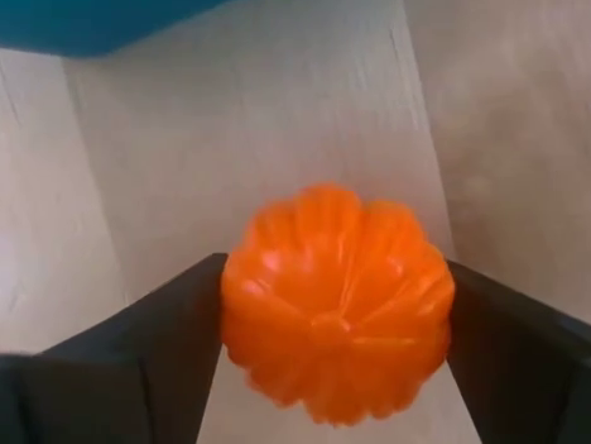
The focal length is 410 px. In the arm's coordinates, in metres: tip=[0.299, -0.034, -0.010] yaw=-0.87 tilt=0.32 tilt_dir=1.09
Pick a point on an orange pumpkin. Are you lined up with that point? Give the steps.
Orange pumpkin: at (336, 320)
Spot straight below the gripper: (330, 285)
Error right in the picture ≈ 0.002 m
Error up in the picture ≈ -0.001 m
Picture right, in the arm's axes = (cos(yaw), sin(yaw)) = (cos(-0.87), sin(-0.87)) = (0.645, -0.764)
Picture up, in the arm's axes = (-sin(yaw), cos(yaw)) = (0.764, 0.645)
Move = error right × picture right + error up × picture up = 0.002 × (0.645, -0.764) + (-0.001) × (0.764, 0.645) = (0.001, -0.002) m
Goal = tip + move = (0.299, -0.034) + (0.001, -0.002) = (0.300, -0.036) m
Distance to move = √(0.001² + (-0.002)²) = 0.002 m
Lined up (within 0.02 m)? 0.002 < 0.02, so yes
